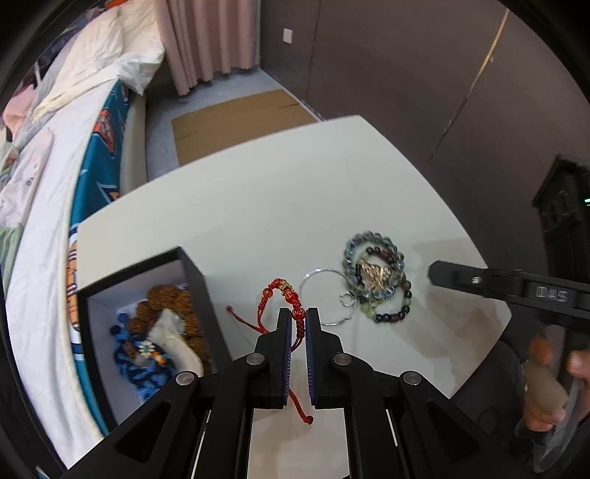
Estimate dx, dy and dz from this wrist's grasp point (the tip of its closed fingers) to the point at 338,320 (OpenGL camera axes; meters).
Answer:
(0.034, -0.018, -0.048)

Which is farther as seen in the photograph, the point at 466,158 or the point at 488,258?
the point at 488,258

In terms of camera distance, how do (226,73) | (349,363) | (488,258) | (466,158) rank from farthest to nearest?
1. (226,73)
2. (488,258)
3. (466,158)
4. (349,363)

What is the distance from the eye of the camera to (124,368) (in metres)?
0.118

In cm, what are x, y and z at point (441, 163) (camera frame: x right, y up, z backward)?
(41.9, 27.0, -52.0)

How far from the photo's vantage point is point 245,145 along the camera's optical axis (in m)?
0.251

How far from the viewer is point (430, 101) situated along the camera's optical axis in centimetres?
44.1

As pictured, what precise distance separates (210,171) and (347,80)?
79.1 centimetres

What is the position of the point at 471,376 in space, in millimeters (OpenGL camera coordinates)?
(181, -125, -158)

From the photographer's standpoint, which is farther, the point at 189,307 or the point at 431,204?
the point at 431,204

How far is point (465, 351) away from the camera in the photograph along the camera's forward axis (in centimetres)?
16.6

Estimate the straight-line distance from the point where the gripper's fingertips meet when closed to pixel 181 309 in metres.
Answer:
0.081

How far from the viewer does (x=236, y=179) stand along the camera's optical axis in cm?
22.9

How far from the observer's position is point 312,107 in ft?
3.198

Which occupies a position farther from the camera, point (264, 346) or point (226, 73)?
point (226, 73)

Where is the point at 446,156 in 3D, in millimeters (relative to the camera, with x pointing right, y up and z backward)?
(421, 281, -492)

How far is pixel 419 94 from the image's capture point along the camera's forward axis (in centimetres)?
45.5

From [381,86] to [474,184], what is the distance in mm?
438

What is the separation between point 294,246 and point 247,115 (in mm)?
1049

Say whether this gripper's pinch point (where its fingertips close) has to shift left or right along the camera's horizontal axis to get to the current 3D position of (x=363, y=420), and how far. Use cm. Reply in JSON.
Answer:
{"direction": "right", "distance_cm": 1.9}

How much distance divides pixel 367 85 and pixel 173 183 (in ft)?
2.487

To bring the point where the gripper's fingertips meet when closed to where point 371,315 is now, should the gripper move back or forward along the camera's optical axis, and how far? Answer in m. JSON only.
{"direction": "forward", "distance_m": 0.051}

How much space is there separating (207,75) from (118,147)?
101.3 cm

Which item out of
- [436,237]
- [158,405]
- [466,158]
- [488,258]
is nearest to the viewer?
[158,405]

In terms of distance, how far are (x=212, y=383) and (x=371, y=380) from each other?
0.057 m

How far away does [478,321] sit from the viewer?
0.179 metres

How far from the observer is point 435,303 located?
7.38 inches
